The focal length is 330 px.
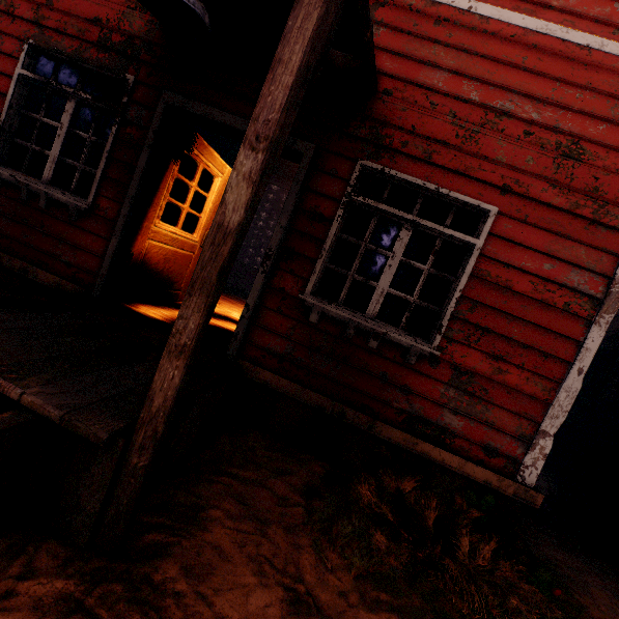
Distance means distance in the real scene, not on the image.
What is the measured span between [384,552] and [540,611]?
1.40 meters

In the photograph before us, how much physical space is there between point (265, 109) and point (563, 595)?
175 inches

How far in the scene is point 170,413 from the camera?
171cm

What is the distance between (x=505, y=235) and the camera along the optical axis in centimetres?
314

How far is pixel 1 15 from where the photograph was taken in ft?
12.9

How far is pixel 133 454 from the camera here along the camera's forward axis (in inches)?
67.1

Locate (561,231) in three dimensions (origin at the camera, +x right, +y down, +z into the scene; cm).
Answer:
(235, -72, 306)

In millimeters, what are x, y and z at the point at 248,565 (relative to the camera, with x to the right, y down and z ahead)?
(-364, 1526, 1947)

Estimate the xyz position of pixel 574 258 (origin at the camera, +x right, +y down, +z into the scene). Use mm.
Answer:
(2472, -471, 3052)

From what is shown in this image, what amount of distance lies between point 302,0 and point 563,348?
133 inches

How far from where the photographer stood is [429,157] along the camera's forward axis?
10.6ft

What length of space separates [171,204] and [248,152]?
8172 mm

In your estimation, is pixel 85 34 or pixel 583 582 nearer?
pixel 583 582

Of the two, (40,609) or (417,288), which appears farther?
(417,288)

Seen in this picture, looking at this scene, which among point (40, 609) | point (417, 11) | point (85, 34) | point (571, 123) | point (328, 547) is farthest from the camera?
point (85, 34)

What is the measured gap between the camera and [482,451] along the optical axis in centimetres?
320

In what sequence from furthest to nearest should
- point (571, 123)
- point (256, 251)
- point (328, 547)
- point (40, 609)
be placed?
point (256, 251), point (571, 123), point (328, 547), point (40, 609)

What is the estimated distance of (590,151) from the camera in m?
3.04

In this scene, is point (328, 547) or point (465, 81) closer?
point (328, 547)

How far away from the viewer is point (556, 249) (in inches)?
121

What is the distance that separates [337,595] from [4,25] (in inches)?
254

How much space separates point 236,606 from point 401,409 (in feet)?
7.01

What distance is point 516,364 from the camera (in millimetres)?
3131
